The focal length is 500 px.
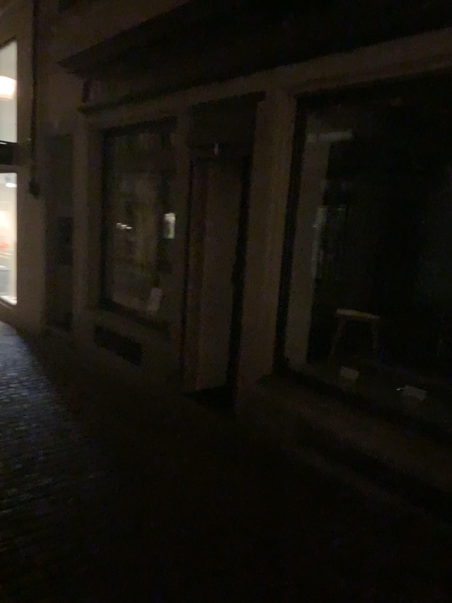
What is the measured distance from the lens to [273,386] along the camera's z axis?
3.64m

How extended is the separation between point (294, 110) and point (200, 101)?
2.80 feet

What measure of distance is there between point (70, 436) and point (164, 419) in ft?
2.45

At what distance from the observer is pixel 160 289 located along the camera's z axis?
4.77 m

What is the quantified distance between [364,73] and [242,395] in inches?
93.1

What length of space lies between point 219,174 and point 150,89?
1.08 meters

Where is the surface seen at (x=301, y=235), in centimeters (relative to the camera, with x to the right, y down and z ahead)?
(57, -45, 378)

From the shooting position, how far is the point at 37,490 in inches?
117

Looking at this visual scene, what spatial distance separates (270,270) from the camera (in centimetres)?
365

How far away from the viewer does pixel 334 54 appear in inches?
120

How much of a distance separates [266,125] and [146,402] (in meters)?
2.55

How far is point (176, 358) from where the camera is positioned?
15.1 feet

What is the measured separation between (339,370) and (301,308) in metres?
0.56

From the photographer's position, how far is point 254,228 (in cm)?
367

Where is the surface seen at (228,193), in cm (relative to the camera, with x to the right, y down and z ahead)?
(3, -92, 457)

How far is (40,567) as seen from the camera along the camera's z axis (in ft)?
7.50

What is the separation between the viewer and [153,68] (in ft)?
15.1

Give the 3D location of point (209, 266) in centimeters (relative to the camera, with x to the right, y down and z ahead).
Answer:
(-14, -26, 461)
